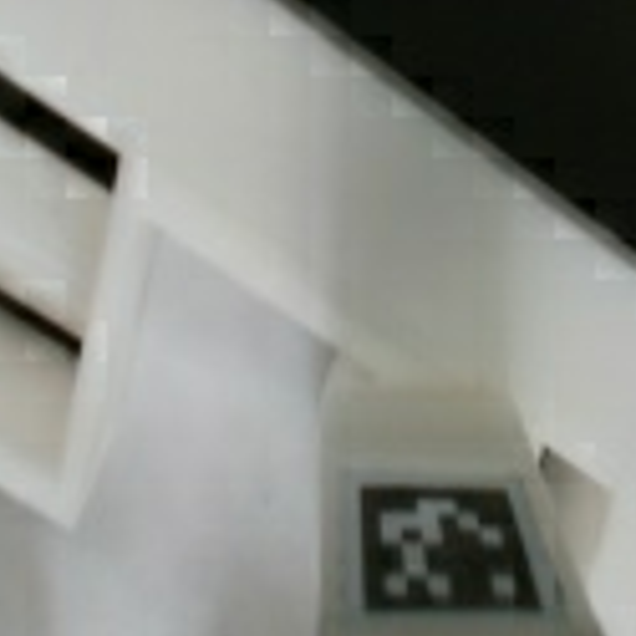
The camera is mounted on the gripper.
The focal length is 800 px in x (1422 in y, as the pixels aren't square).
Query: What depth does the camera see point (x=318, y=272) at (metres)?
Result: 0.124 metres
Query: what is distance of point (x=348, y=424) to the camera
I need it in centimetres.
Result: 11.9 centimetres
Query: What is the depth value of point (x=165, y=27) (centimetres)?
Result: 11.9 centimetres
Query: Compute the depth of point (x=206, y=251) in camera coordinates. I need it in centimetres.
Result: 12.5 centimetres
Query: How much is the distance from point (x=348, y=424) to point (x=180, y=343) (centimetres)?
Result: 4.6 centimetres
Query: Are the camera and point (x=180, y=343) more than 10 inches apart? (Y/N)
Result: N
